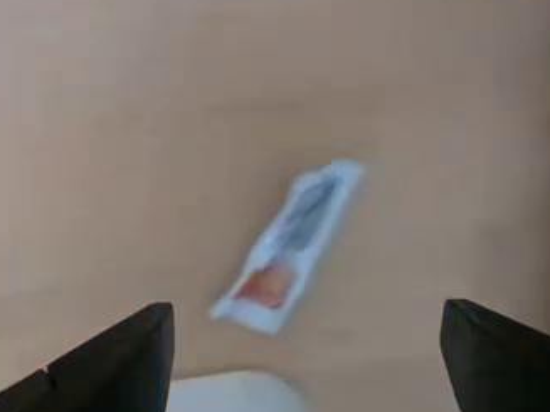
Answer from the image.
Estimate the physical length of the small white packet seen at x=259, y=300 from the picture. Use millimetres. Digits only. Answer: 65
How wide must the gripper open to fit around the small white packet seen at x=259, y=300? Use millimetres. Digits only. Answer: 20
the depth at the small white packet seen at x=259, y=300? Use millimetres. Digits only. Answer: 184
